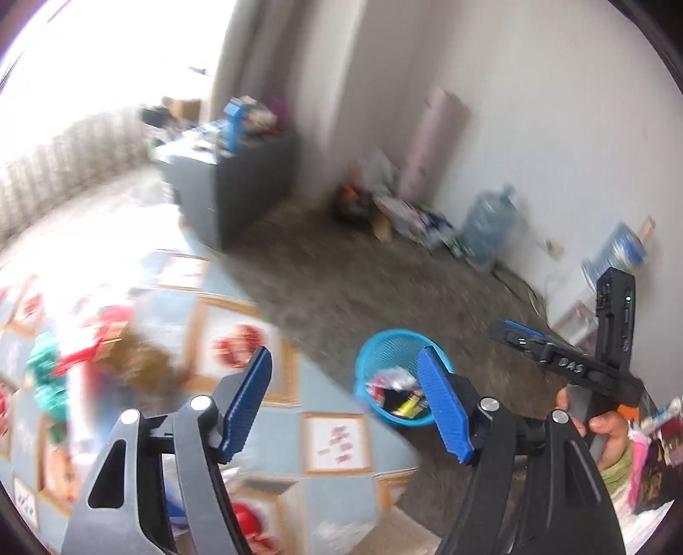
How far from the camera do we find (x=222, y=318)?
0.291m

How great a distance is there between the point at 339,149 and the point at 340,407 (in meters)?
1.240

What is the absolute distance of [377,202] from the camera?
128.4 cm

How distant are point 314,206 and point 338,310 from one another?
2.220 feet

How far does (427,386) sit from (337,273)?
37.10 inches

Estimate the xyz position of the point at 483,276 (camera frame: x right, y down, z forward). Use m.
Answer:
(0.761, -0.066, 1.268)

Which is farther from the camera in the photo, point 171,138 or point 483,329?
point 171,138

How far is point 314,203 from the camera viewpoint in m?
1.353

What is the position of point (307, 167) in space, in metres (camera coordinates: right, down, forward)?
(-0.179, -0.632, 1.252)

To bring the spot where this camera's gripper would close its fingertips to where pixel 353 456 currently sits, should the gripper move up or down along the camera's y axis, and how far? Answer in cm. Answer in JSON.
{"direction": "down", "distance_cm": 12.9}

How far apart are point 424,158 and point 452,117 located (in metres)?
0.297

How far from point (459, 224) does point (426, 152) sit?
1.679 ft

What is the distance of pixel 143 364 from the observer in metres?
0.191

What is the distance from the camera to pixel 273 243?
1077mm

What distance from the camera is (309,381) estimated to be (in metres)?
0.266

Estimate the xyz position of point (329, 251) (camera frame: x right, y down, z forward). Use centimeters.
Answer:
(-5.4, -16.3, 111.8)

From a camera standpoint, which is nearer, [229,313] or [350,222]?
[229,313]

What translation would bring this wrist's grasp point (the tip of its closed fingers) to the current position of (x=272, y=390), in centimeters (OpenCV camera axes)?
(-7.1, 7.0, 12.0)

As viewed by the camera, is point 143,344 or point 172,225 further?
point 172,225

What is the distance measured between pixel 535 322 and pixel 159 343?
153.3cm

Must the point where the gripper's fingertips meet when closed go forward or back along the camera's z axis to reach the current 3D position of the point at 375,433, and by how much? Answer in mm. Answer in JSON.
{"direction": "forward", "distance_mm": 110}

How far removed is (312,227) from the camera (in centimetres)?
120.8

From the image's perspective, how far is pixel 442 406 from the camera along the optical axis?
0.284 ft

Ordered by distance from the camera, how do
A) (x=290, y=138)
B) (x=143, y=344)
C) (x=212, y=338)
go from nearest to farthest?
(x=143, y=344)
(x=212, y=338)
(x=290, y=138)

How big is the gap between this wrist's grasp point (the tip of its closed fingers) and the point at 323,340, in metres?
0.701

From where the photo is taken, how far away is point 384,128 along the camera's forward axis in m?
1.292

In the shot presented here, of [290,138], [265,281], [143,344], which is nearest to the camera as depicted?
[143,344]
